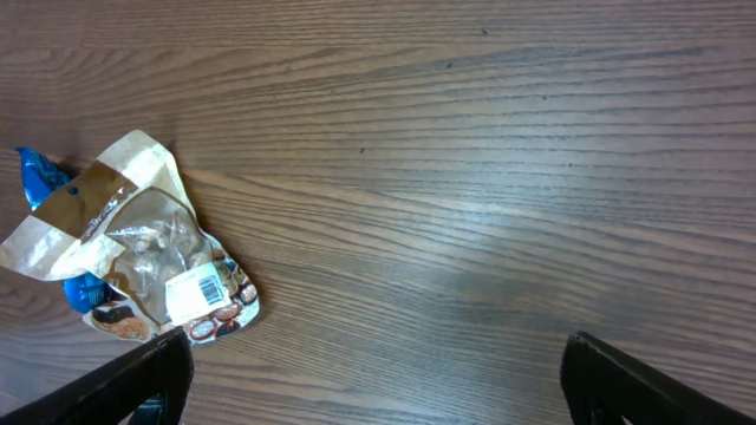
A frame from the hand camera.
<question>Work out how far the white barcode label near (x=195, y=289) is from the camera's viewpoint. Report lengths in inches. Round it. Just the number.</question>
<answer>13</answer>
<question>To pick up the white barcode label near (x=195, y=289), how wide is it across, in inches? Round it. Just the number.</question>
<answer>2</answer>
